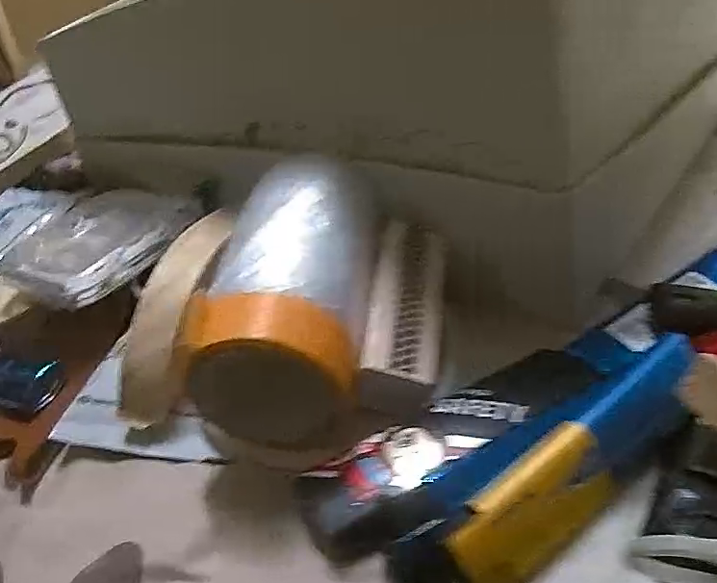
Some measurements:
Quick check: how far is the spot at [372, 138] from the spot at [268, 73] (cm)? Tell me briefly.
About 4.5 cm.

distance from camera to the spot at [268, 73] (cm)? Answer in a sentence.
It's 19.1 cm away.

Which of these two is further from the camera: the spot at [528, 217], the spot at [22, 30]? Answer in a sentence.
The spot at [22, 30] is the more distant one.

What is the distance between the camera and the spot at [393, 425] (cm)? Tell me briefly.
About 14.7 cm.

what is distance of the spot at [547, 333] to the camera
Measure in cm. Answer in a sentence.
It's 17.2 cm away.

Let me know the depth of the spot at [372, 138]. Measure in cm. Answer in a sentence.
I'd say 17.9 cm.

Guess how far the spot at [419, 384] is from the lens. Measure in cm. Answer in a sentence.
The camera is 14.5 cm from the spot at [419, 384].

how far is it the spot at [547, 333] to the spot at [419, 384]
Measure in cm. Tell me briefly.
Roughly 5.0 cm.

